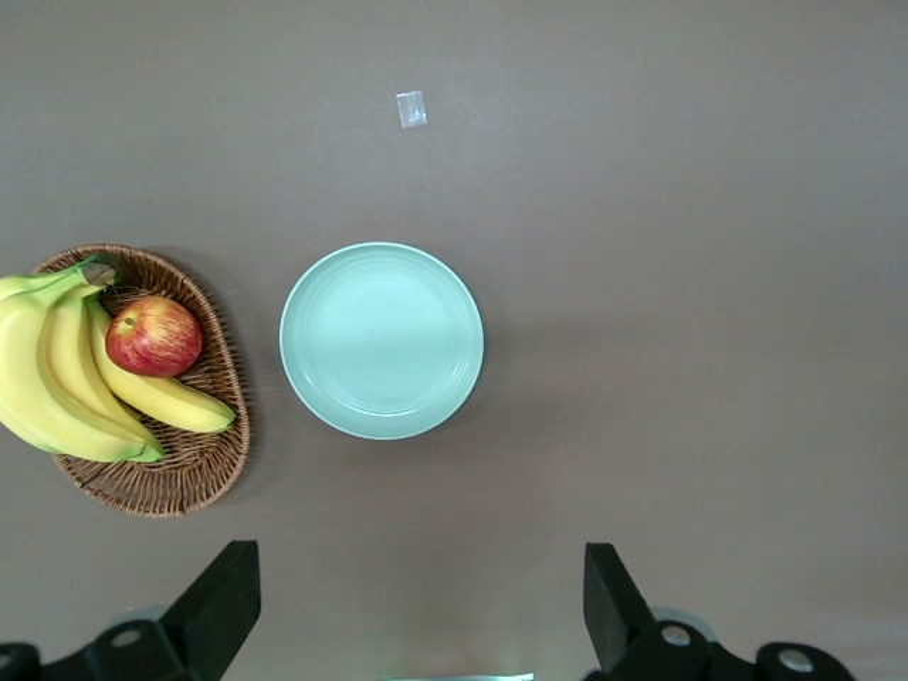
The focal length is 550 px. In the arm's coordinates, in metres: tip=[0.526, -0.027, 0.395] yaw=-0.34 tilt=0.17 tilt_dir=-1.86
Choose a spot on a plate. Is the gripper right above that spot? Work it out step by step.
Plate: pixel (379, 319)
Spot straight below the gripper: (444, 307)
Offset right in the picture ~ -0.065 m
Offset up in the picture ~ -0.011 m
Picture right, in the arm's axes = (cos(yaw), sin(yaw)) = (cos(-0.34), sin(-0.34)) = (0.943, -0.333)
Picture up, in the arm's axes = (-sin(yaw), cos(yaw)) = (0.333, 0.943)
Move = offset right * picture right + offset up * picture up = -0.065 * (0.943, -0.333) + (-0.011) * (0.333, 0.943) = (-0.065, 0.011) m
Goal = tip + move = (0.526, -0.027) + (-0.065, 0.011) = (0.461, -0.016) m
Length of the move = sqrt((-0.065)**2 + 0.011**2) = 0.066 m
Lined up (within 0.02 m)? 0.066 >= 0.02, so no
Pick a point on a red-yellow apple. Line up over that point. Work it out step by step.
Red-yellow apple: pixel (152, 339)
Spot straight below the gripper: (444, 307)
Offset right in the picture ~ -0.254 m
Offset up in the picture ~ -0.010 m
Picture right, in the arm's axes = (cos(yaw), sin(yaw)) = (cos(-0.34), sin(-0.34)) = (0.943, -0.333)
Picture up, in the arm's axes = (-sin(yaw), cos(yaw)) = (0.333, 0.943)
Move = offset right * picture right + offset up * picture up = -0.254 * (0.943, -0.333) + (-0.010) * (0.333, 0.943) = (-0.243, 0.075) m
Goal = tip + move = (0.526, -0.027) + (-0.243, 0.075) = (0.283, 0.048) m
Length of the move = sqrt((-0.243)**2 + 0.075**2) = 0.254 m
Lined up to begin with (within 0.02 m)? 0.254 >= 0.02, so no
